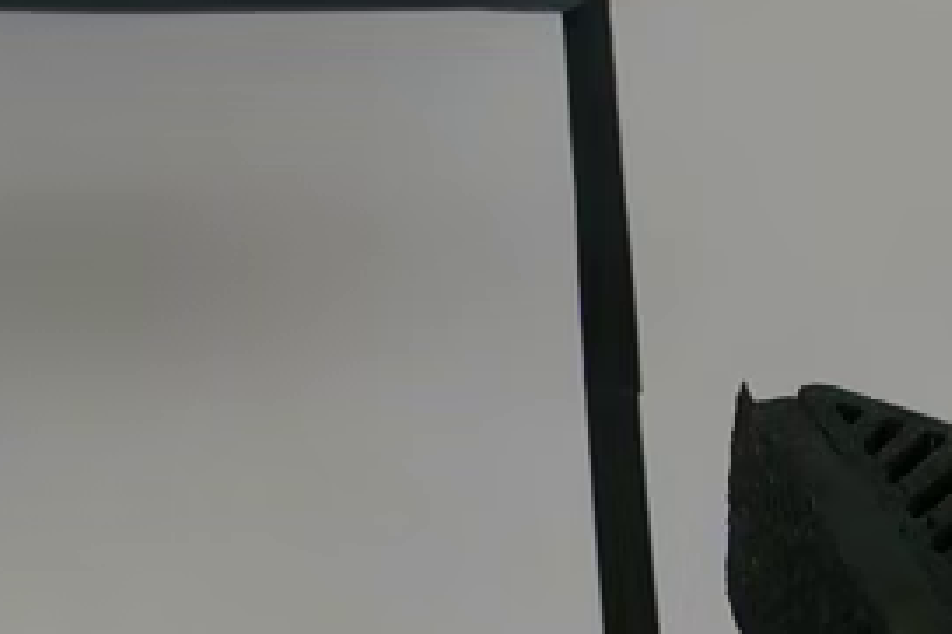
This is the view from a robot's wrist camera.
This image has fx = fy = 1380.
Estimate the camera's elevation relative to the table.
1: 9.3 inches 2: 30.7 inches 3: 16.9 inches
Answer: 3
